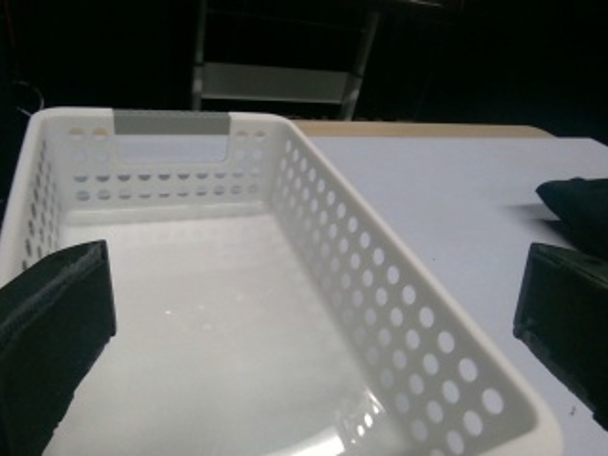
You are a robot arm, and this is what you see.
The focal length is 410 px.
1. Along the viewing direction, how far away is the white perforated basket at <255, 285>? In cm, please. Number only.
27.4
2. Tell me how far into the scene the spot at pixel <137, 249> sits, measured from the camera. In cm, please. Number only.
27.8
3. Give me the depth of the spot at pixel <335, 439>. In cm, please. Number only.
20.2
